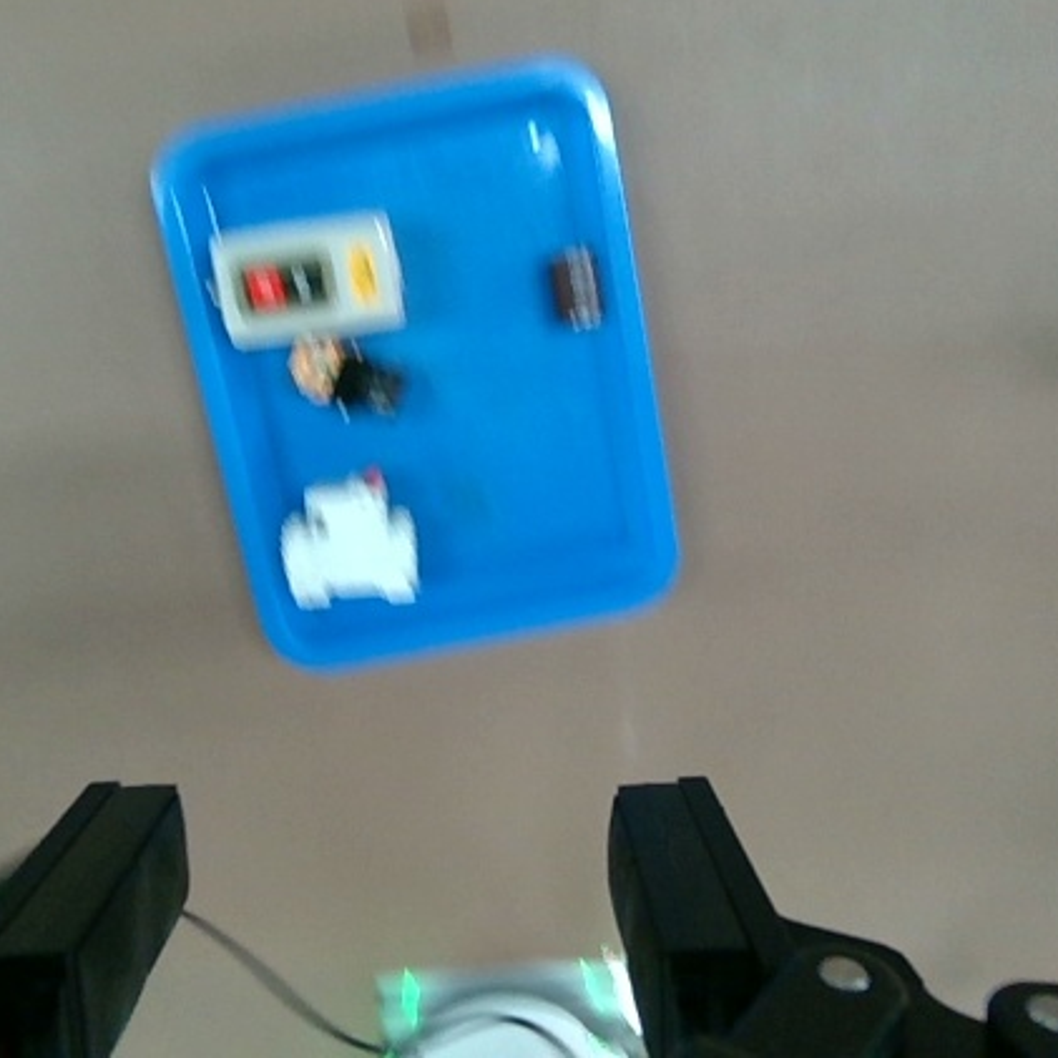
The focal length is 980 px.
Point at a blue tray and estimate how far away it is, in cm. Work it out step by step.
Position in the image: (521, 448)
Edges: (369, 94), (480, 638)
Size in pixels = √((480 − 369)² + (638 − 94)²) = 555 px
True size ≈ 33.1 cm
Depth = focal length × true size ÷ size in pixels = 980 × 33.1 ÷ 555 = 58.4 cm
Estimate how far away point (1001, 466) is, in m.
0.63
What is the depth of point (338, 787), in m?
0.67
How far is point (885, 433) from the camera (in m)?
0.62
